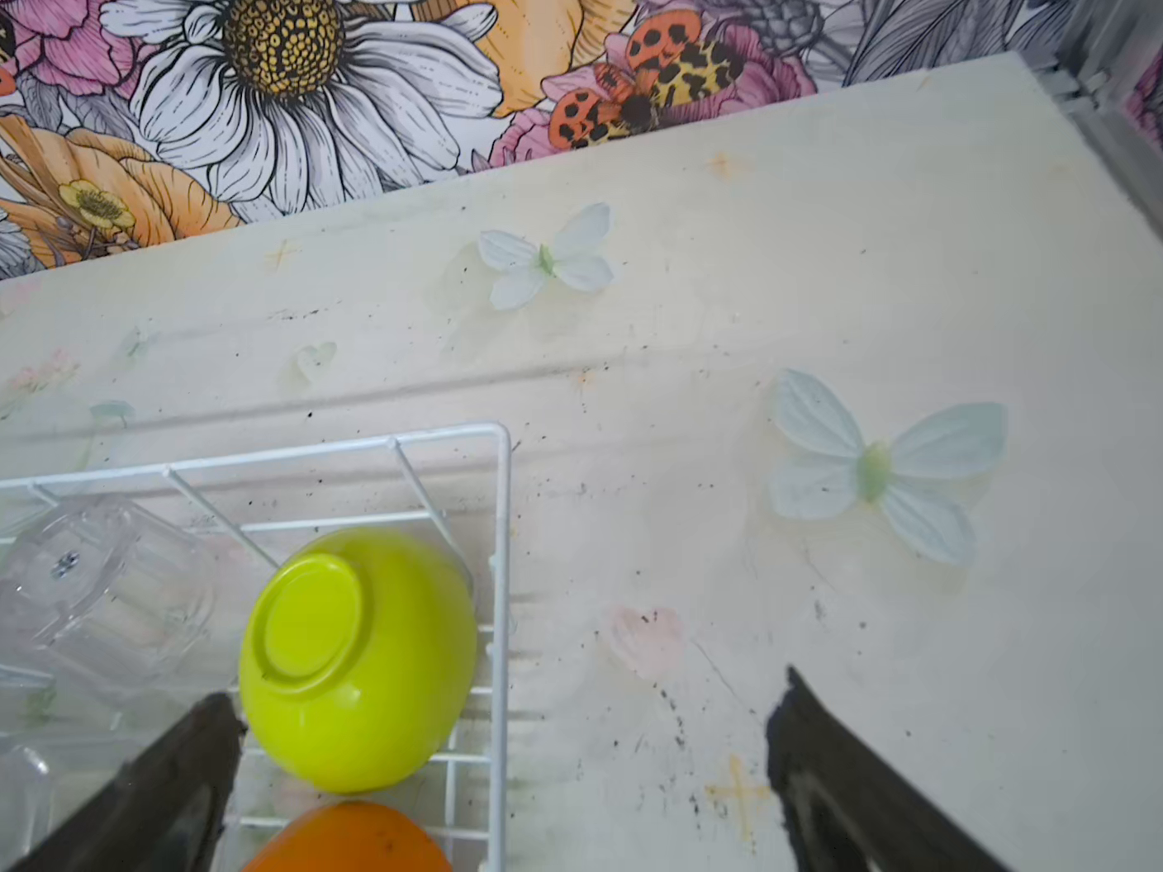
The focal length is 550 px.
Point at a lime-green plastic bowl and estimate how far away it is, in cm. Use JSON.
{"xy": [356, 663], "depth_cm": 21.8}
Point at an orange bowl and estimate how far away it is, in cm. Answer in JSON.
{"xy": [350, 836], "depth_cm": 21.1}
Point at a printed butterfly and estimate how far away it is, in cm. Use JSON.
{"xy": [681, 68], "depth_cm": 42.8}
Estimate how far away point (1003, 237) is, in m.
0.320
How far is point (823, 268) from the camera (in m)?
0.341
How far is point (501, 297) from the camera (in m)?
0.402
